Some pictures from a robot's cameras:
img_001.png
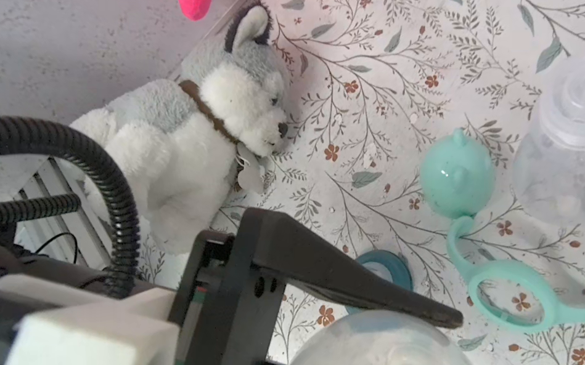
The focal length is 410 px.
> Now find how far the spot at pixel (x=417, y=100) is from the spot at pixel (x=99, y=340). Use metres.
Around 0.403 m.
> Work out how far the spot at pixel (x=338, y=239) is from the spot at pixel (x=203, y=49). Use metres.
Around 0.220 m.
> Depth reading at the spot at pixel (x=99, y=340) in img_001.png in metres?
Around 0.079 m.
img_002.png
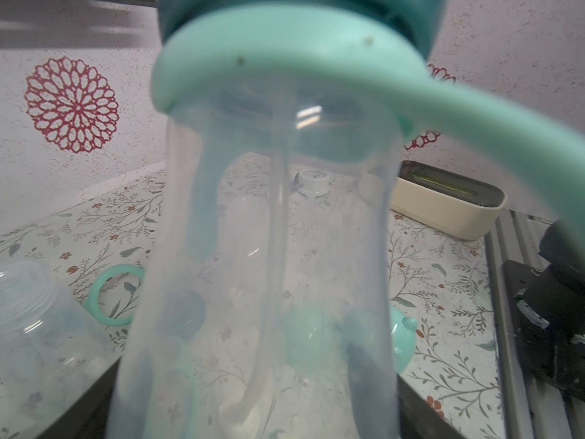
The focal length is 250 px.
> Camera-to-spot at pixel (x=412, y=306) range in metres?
Around 0.366 m.
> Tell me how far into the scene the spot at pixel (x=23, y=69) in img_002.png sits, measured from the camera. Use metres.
Around 0.356 m.
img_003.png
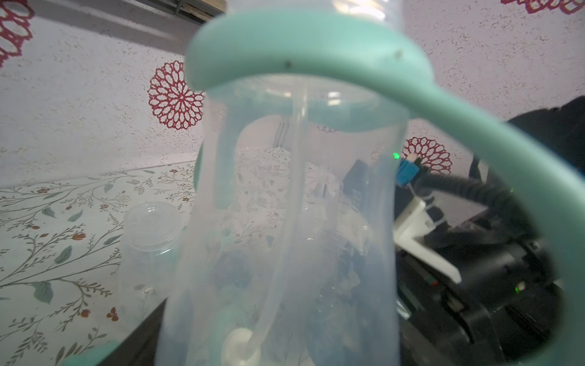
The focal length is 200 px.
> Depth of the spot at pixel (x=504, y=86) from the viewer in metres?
Around 0.483 m.
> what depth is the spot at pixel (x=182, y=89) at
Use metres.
Around 0.556 m.
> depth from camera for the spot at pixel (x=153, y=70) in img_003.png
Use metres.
Around 0.491 m.
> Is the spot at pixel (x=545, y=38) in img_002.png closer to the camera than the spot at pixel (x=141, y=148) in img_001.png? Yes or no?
No.
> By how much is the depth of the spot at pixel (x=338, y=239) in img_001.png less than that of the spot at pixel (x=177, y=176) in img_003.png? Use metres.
0.117 m.
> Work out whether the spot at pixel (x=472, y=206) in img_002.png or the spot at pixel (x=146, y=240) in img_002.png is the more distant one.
The spot at pixel (x=472, y=206) in img_002.png.
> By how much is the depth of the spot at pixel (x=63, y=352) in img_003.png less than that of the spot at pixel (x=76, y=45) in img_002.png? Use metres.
0.199 m.
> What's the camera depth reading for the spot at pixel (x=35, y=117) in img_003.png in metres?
Around 0.381 m.
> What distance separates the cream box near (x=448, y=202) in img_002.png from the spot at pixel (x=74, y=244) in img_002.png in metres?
Around 0.658 m.
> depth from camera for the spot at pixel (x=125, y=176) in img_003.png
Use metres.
Around 0.472 m.
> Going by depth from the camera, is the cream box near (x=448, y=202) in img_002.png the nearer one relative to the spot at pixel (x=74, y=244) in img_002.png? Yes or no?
No.
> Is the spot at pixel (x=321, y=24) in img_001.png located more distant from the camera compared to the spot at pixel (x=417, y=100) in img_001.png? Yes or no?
Yes.
